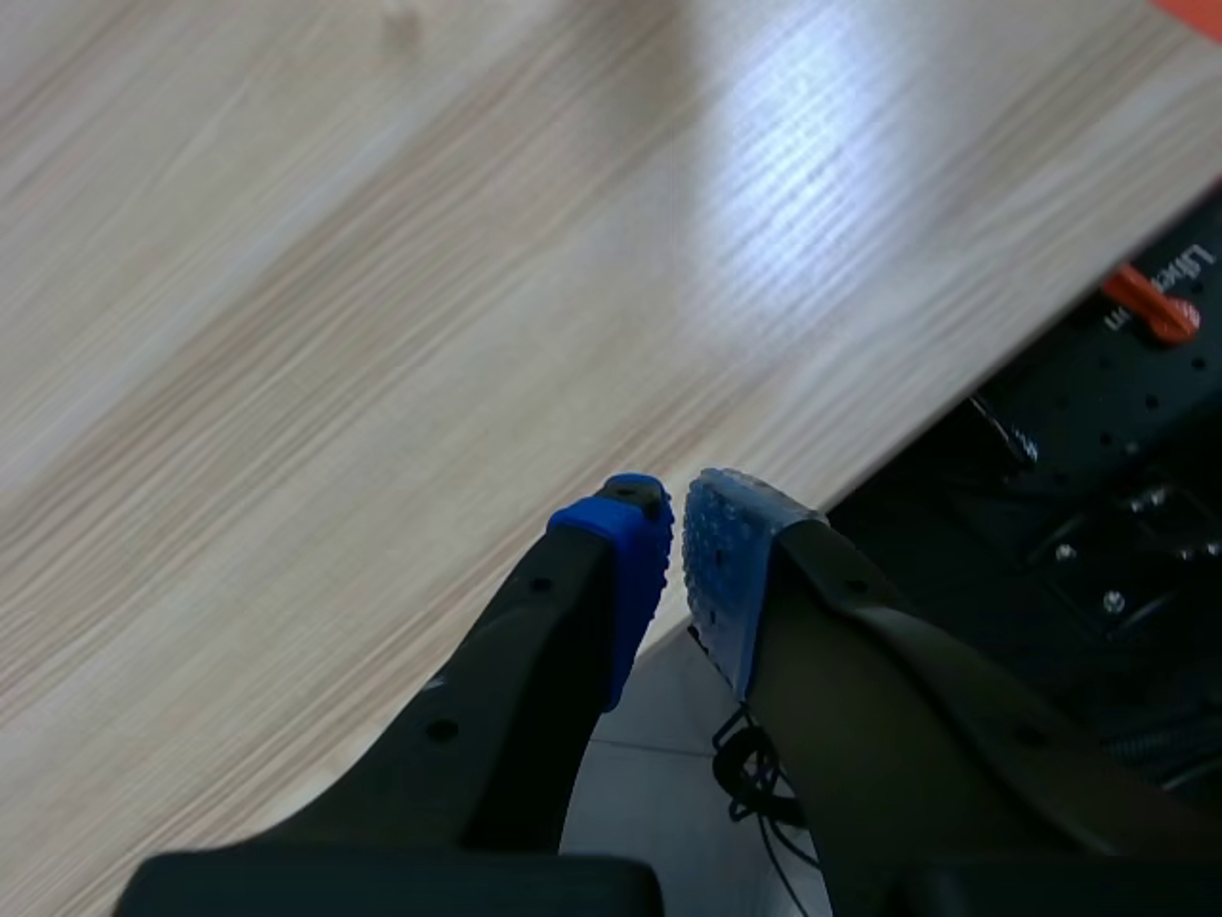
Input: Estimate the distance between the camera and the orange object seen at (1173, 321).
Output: Approx. 38.9 cm.
